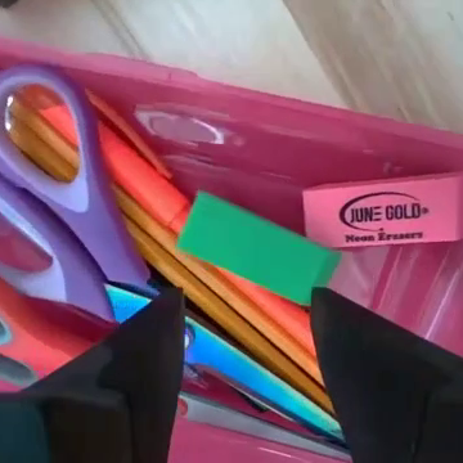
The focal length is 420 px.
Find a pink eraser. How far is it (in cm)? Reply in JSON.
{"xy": [412, 210], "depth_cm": 12.3}
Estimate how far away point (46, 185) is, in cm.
12.6
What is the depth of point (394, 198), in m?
0.123
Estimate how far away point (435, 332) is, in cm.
13.5
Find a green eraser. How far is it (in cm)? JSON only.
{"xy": [229, 237], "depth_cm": 12.6}
